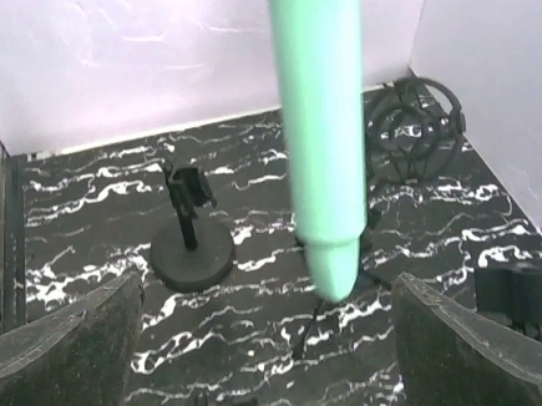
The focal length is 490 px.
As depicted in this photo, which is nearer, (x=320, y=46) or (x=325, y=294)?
(x=320, y=46)

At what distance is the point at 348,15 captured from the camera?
175mm

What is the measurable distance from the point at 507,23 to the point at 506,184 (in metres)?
0.24

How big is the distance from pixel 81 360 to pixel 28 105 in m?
0.77

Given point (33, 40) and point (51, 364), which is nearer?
point (51, 364)

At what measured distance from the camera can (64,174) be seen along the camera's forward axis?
29.84 inches

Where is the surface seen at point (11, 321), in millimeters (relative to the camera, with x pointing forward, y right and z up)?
(604, -326, -150)

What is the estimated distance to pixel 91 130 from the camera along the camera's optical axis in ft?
2.73

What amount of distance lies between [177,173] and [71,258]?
259mm

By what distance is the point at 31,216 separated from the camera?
70.8 centimetres

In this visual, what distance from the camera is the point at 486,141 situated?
775 millimetres

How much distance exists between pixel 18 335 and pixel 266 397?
1.629 feet

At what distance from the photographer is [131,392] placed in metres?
0.55

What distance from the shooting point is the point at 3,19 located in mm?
658

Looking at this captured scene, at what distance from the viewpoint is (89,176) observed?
0.76 metres

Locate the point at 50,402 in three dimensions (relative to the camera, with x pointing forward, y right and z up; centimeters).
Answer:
(8.8, -4.1, -3.7)

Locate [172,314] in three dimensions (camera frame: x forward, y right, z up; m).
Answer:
(0.612, -0.124, -0.141)

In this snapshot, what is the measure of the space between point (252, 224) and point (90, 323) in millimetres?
594

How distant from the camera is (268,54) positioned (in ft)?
2.72

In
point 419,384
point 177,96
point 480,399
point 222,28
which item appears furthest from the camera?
point 177,96

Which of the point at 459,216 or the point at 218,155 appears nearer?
the point at 459,216

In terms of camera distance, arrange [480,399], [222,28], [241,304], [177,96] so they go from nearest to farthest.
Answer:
[480,399] → [241,304] → [222,28] → [177,96]

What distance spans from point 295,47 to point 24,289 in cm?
58.7
